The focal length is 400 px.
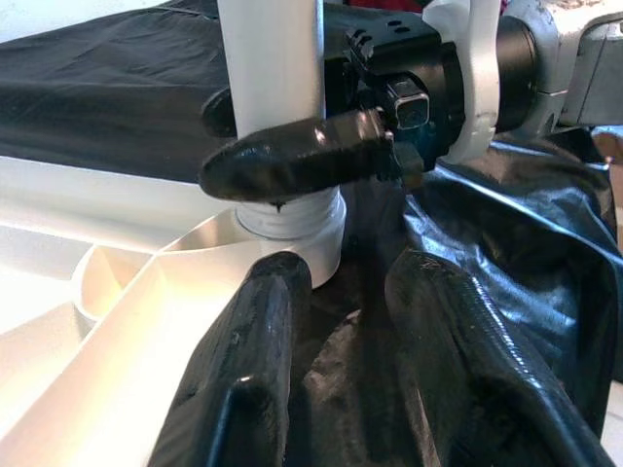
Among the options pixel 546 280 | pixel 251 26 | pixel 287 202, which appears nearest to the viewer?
pixel 251 26

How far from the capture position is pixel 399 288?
0.307 ft

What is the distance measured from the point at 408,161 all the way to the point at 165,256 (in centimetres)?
10.2

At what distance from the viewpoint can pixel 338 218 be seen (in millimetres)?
167

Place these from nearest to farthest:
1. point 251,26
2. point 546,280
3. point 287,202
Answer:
point 251,26 < point 287,202 < point 546,280

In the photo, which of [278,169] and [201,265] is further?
[201,265]

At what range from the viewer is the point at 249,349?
6.1 cm

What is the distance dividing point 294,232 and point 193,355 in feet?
0.304

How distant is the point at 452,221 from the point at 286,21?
0.435 feet

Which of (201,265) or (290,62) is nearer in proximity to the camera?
(290,62)

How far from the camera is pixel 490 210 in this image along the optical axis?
206 mm

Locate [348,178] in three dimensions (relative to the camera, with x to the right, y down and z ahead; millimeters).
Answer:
(11, -18, 127)

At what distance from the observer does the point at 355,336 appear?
158mm

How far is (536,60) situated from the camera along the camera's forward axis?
136 millimetres

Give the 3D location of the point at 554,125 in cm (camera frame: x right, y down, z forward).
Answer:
(9.3, -4.2, 15.2)

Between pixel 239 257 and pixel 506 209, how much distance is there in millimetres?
139

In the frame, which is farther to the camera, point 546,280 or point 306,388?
point 546,280

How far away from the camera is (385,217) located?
0.675ft

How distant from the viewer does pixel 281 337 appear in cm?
6.6

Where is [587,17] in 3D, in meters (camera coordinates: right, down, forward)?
(0.091, -0.072, 0.130)

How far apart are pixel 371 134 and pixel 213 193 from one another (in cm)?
5.4

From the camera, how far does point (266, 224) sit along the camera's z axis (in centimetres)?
15.6

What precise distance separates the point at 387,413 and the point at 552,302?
104mm
